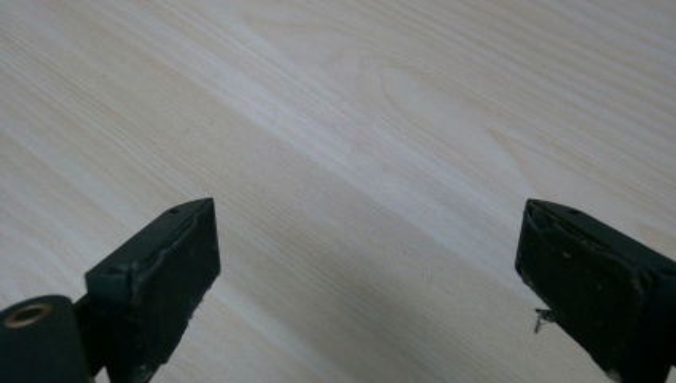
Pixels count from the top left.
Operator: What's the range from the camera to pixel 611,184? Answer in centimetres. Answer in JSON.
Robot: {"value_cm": 18.0}
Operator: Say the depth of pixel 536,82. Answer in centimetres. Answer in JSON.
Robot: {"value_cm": 20.0}
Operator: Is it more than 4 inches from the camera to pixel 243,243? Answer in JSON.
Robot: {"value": true}
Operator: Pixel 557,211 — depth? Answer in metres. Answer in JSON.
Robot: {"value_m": 0.081}
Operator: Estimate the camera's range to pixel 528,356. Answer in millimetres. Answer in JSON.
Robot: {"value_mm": 152}
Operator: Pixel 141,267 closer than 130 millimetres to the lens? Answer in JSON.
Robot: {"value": true}
